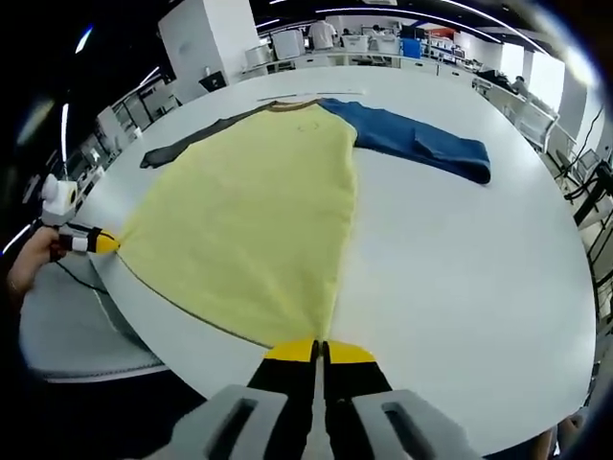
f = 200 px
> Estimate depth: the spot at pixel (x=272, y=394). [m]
Roughly 0.057 meters.
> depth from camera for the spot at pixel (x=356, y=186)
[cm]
Roughly 18.4 centimeters.
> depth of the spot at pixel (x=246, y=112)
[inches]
Roughly 15.1 inches.
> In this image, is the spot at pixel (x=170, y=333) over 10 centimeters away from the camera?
Yep.
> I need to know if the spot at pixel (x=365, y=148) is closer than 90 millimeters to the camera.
Nope.
